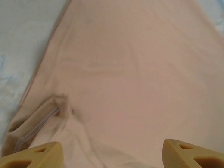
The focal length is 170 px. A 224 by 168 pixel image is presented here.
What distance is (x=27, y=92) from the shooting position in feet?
0.593

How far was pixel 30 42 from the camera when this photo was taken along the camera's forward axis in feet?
0.603

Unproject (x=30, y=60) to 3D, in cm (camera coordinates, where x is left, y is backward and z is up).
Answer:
(9.0, -18.4, 2.6)

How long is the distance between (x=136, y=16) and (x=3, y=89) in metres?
0.215

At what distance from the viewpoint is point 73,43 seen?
211 mm

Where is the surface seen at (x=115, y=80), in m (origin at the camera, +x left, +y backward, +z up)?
(-0.005, -0.244, 0.005)

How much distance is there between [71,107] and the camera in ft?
0.679

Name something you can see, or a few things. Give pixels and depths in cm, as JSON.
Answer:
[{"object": "tan cloth", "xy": [137, 70], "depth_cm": 26.8}]

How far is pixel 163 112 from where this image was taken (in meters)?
0.297

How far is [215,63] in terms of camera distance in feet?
1.329

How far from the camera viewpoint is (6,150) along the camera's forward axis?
0.550 ft

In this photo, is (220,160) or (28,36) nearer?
(220,160)

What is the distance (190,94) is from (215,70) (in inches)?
4.61

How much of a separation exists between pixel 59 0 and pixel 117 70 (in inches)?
4.62

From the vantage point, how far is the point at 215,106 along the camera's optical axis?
1.311 ft

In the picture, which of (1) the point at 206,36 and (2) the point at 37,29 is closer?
(2) the point at 37,29

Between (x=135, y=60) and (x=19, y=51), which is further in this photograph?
(x=135, y=60)

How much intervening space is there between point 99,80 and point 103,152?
0.099 m
